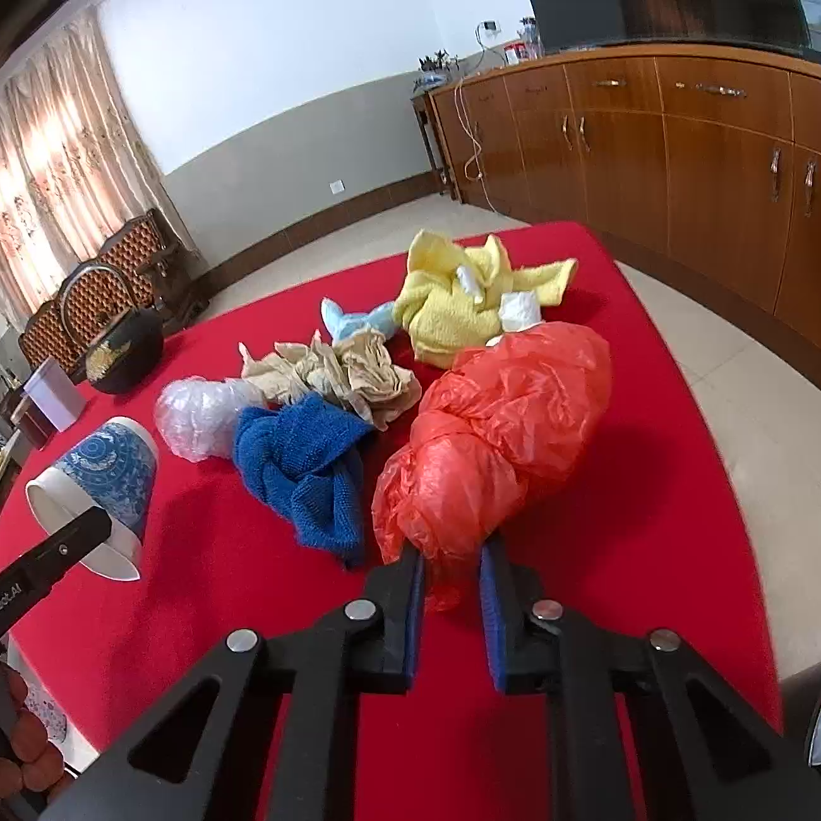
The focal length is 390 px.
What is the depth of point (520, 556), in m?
0.143
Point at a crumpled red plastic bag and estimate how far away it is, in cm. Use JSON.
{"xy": [496, 443], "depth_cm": 10.6}
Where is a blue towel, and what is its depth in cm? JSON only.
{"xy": [309, 461], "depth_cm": 16.8}
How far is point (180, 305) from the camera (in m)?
1.752
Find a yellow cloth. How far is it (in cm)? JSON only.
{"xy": [464, 304], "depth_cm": 20.3}
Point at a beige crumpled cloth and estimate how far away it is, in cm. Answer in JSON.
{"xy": [338, 376], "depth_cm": 18.9}
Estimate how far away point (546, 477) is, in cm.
11.3
